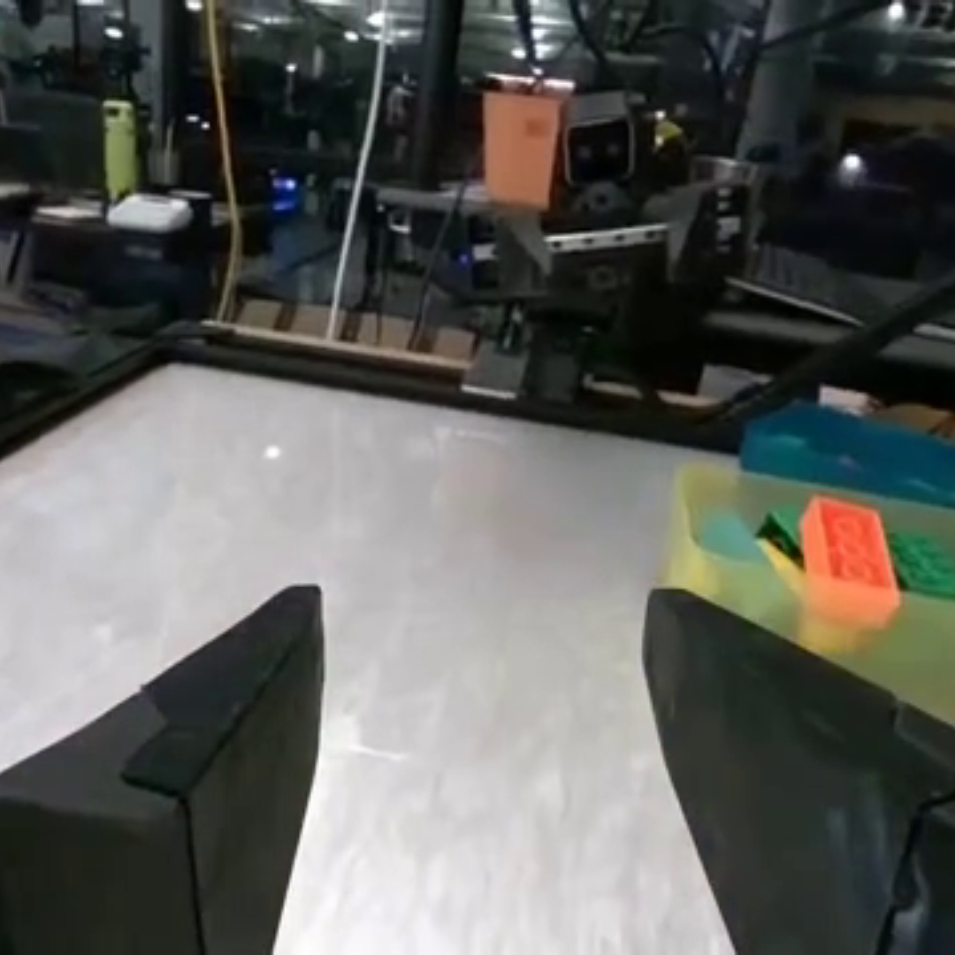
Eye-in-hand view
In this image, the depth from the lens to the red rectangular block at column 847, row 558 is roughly 0.412 metres.
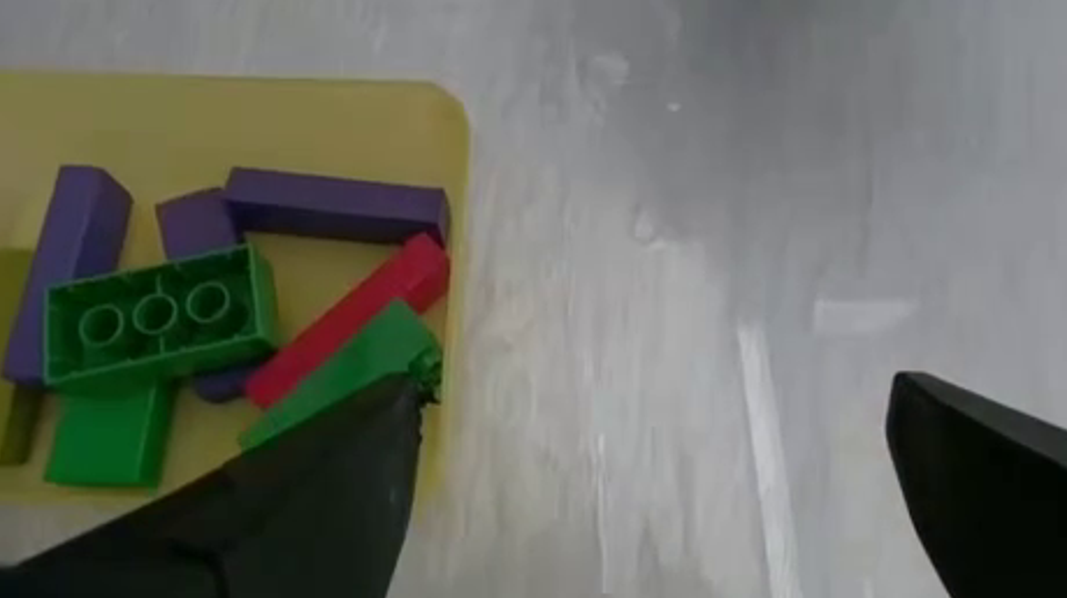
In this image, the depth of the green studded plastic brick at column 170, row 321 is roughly 0.247 metres.
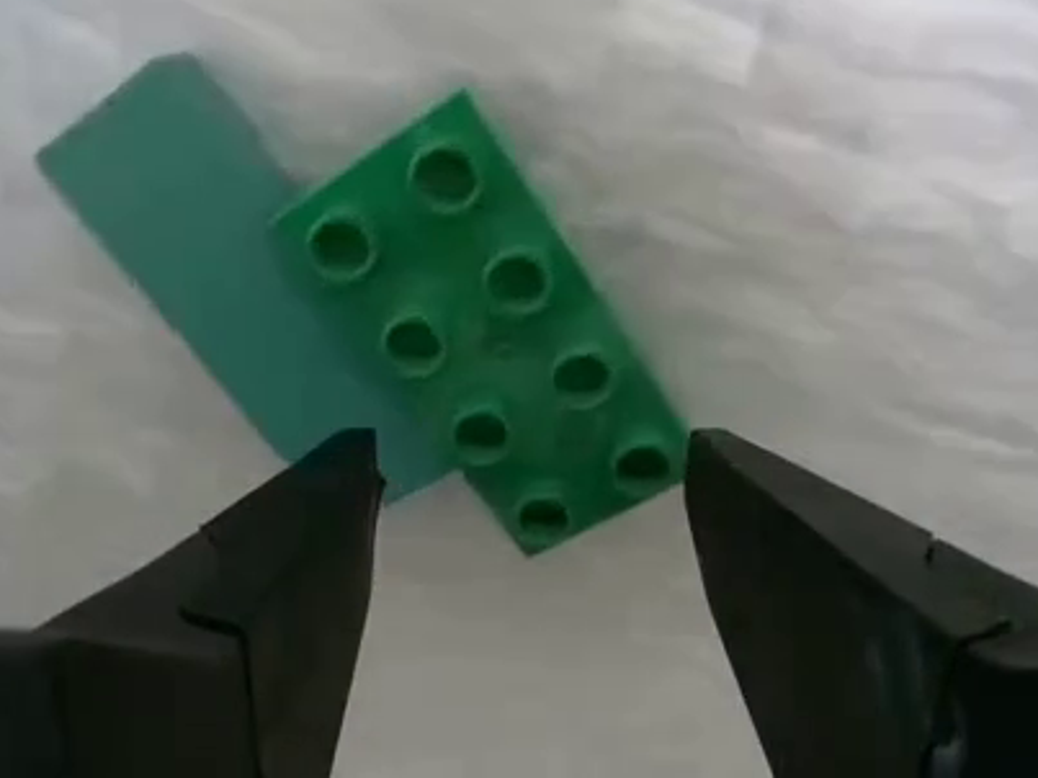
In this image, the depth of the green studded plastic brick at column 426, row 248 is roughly 0.109 metres.
